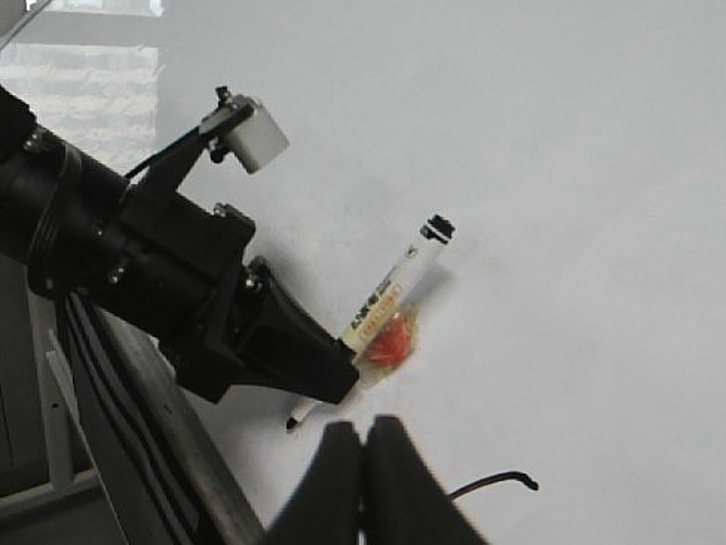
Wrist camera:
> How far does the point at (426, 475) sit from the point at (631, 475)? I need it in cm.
About 24.2 cm
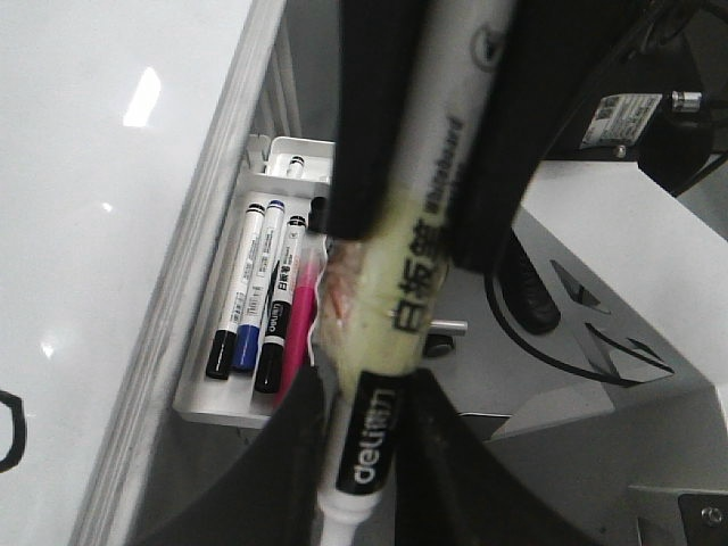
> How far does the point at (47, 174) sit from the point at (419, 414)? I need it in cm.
About 18.9 cm
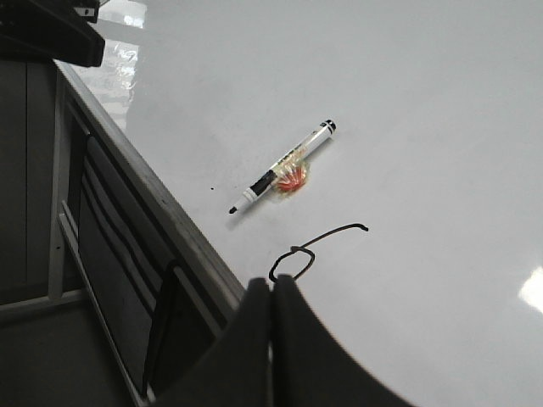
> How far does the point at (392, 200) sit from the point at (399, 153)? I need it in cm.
About 5.3 cm
